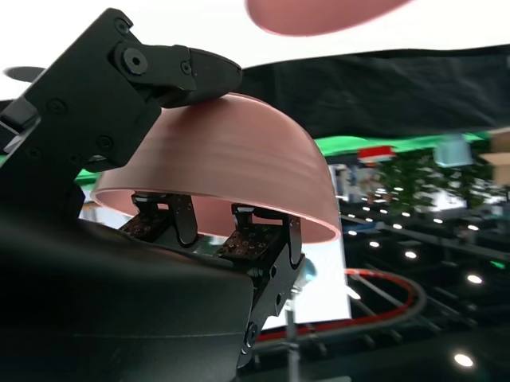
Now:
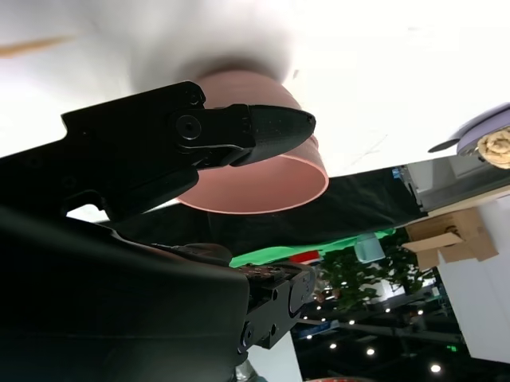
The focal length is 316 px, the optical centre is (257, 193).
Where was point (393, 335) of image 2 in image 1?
[438, 244]
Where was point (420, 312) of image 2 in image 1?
[471, 227]
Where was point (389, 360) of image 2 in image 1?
[428, 264]
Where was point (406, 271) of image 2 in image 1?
[471, 185]
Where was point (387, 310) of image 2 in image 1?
[438, 221]
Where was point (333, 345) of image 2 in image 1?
[374, 244]
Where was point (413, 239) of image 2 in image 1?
[497, 151]
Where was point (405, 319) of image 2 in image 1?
[454, 231]
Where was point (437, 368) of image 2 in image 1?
[477, 280]
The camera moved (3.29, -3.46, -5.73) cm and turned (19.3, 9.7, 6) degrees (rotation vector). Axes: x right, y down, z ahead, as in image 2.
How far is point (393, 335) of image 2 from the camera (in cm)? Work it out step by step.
Same point in image 1: (438, 244)
Lens distortion: small
Without the rotation = (438, 244) rotated by (-19.3, -9.7, -6) degrees = (397, 336)
Disparity in x = 397 − 393 = 4 px, too small to triangulate
Depth ≈ 468.6 cm
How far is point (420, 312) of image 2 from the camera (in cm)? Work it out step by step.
Same point in image 1: (471, 227)
Lens distortion: small
Without the rotation = (471, 227) rotated by (-19.3, -9.7, -6) degrees = (421, 313)
Disparity in x = 421 − 420 = 1 px, too small to triangulate
Depth ≈ 453.1 cm
